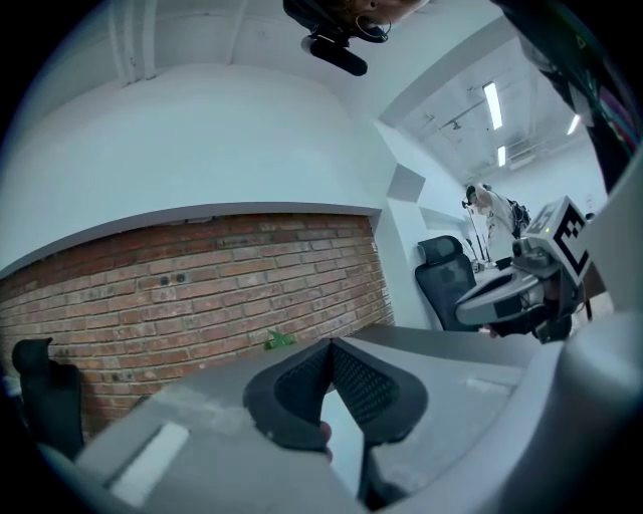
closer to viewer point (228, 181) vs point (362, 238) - Point (228, 181).
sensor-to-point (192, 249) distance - 18.9 inches.
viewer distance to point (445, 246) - 31.9 inches.
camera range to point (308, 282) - 27.2 inches.
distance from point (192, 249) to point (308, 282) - 20.3 inches.
